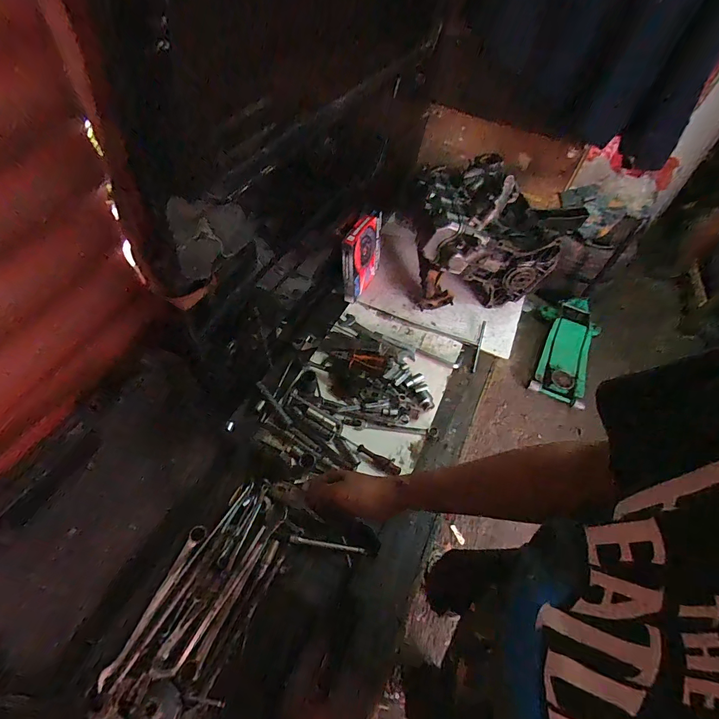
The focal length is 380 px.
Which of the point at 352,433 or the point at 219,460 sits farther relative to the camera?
the point at 352,433

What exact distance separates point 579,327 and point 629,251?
551 millimetres

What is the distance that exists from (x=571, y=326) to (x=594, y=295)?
300 millimetres

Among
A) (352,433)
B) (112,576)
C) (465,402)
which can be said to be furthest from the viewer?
(465,402)

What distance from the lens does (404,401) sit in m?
0.968

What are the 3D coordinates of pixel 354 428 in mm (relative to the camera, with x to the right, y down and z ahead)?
(-11, 165, 921)

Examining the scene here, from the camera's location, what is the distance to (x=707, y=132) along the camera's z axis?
73.33 inches

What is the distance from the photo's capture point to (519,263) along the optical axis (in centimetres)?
111.1

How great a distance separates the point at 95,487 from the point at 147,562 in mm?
152

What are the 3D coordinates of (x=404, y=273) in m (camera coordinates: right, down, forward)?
(0.150, -0.285, 1.272)

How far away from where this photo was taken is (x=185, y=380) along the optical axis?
2.739 ft

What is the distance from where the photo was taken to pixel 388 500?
0.535 m

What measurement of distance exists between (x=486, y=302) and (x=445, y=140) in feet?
2.089

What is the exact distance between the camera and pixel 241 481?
80.9cm

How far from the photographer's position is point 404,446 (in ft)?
2.982

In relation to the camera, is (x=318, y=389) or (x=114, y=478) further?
(x=318, y=389)

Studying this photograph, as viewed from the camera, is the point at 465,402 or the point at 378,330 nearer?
the point at 465,402

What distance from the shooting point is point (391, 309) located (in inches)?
47.43

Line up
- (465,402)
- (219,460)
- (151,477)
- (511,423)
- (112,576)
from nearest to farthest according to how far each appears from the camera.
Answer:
(112,576)
(151,477)
(219,460)
(465,402)
(511,423)

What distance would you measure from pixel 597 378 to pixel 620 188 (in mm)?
966

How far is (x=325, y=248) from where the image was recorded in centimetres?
103.1

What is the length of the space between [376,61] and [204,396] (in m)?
0.876

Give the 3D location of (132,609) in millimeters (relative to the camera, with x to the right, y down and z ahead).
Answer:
(-367, 403, 620)
